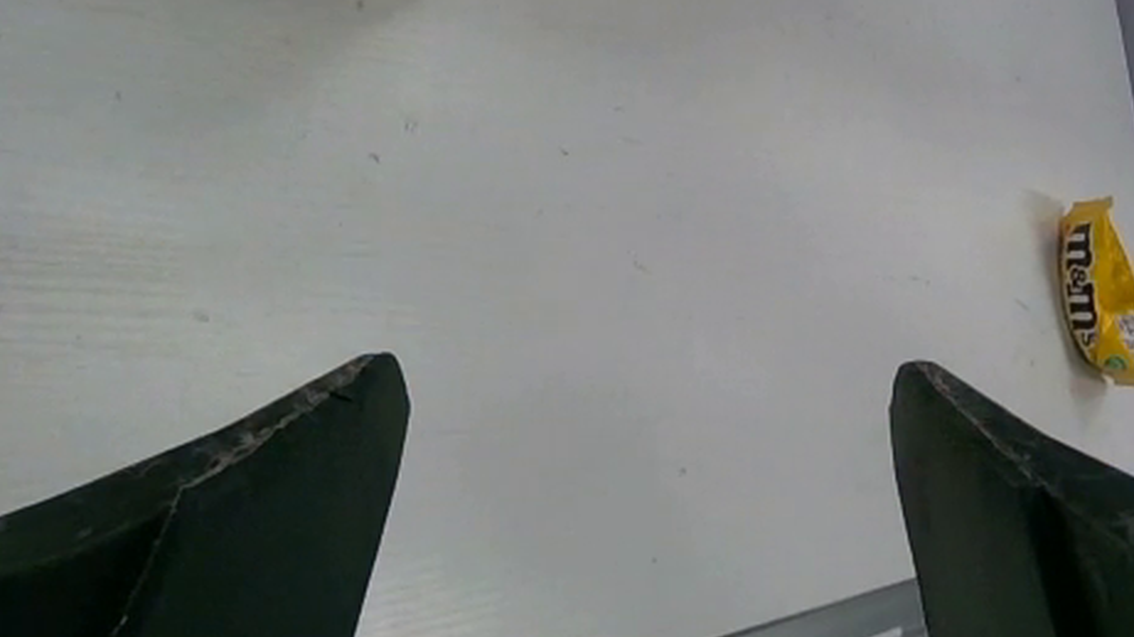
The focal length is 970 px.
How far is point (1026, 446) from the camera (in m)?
0.104
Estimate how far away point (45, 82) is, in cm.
26.9
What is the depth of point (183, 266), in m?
0.285
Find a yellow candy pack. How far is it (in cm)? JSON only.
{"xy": [1103, 298], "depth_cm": 62.0}
